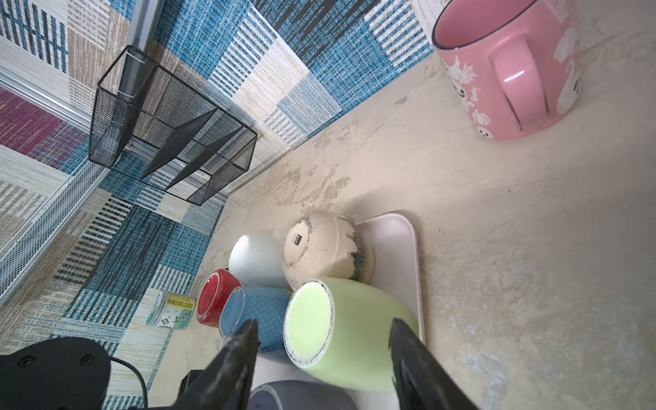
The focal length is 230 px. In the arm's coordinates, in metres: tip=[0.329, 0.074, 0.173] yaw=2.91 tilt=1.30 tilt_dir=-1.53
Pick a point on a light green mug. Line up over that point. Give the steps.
Light green mug: at (340, 313)
Where the gripper would land: (466, 378)
Error right in the image ≈ -0.039 m
Error up in the image ≈ 0.030 m
Image right, in the arm's axes = (cos(yaw), sin(yaw)) = (cos(2.91), sin(2.91)) = (-0.973, 0.230)
Image up, in the arm's axes = (-sin(yaw), cos(yaw)) = (-0.230, -0.973)
Move = error right × image right + error up × image up = -0.039 × (-0.973, 0.230) + 0.030 × (-0.230, -0.973) = (0.031, -0.038) m
Target = tip + move = (0.329, 0.074) + (0.031, -0.038) = (0.360, 0.036) m
Distance to move = √(0.031² + (-0.038)²) = 0.049 m
Lined up before the move (within 0.02 m)? 0.049 ≥ 0.02, so no
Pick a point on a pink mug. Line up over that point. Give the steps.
Pink mug: at (506, 44)
Where the gripper would land: (466, 378)
Error right in the image ≈ 0.126 m
Error up in the image ≈ 0.155 m
Image right, in the arm's axes = (cos(yaw), sin(yaw)) = (cos(2.91), sin(2.91)) = (-0.973, 0.230)
Image up, in the arm's axes = (-sin(yaw), cos(yaw)) = (-0.230, -0.973)
Move = error right × image right + error up × image up = 0.126 × (-0.973, 0.230) + 0.155 × (-0.230, -0.973) = (-0.158, -0.122) m
Target = tip + move = (0.329, 0.074) + (-0.158, -0.122) = (0.171, -0.048) m
Distance to move = √((-0.158)² + (-0.122)²) = 0.200 m
Lined up before the move (within 0.02 m)? 0.200 ≥ 0.02, so no
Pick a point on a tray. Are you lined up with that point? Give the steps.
Tray: at (388, 231)
Where the gripper would land: (466, 378)
Error right in the image ≈ -0.037 m
Error up in the image ≈ 0.144 m
Image right, in the arm's axes = (cos(yaw), sin(yaw)) = (cos(2.91), sin(2.91)) = (-0.973, 0.230)
Image up, in the arm's axes = (-sin(yaw), cos(yaw)) = (-0.230, -0.973)
Move = error right × image right + error up × image up = -0.037 × (-0.973, 0.230) + 0.144 × (-0.230, -0.973) = (0.003, -0.149) m
Target = tip + move = (0.329, 0.074) + (0.003, -0.149) = (0.332, -0.075) m
Distance to move = √(0.003² + (-0.149)²) = 0.149 m
Lined up (within 0.02 m)? 0.149 ≥ 0.02, so no
